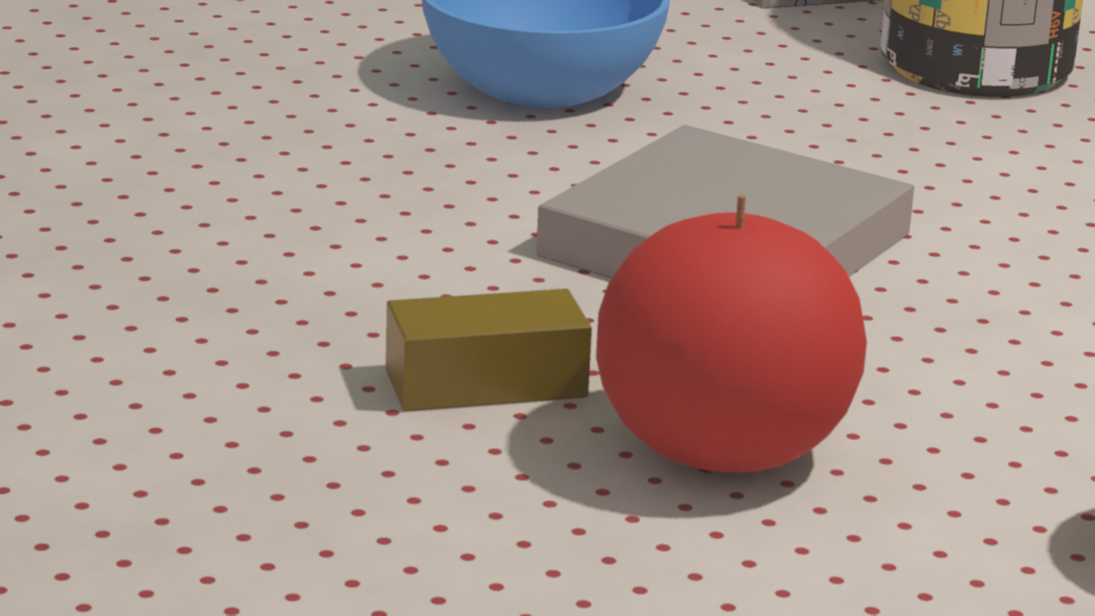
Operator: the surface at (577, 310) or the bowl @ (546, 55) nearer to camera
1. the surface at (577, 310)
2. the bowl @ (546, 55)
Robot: 1
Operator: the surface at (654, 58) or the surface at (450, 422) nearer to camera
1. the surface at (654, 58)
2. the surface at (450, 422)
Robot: 2
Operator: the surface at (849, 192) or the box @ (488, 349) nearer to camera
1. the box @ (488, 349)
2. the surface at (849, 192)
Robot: 1
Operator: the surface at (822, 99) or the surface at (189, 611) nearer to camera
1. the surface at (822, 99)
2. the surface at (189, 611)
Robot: 2
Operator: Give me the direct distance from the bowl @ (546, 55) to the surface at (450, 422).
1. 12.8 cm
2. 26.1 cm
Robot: 2
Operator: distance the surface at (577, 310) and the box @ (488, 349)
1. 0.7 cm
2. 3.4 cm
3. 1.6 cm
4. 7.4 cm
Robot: 2
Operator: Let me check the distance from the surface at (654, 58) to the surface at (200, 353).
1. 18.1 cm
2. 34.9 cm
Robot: 2
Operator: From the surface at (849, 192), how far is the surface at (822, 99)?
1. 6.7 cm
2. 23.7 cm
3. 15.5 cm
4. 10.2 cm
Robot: 3
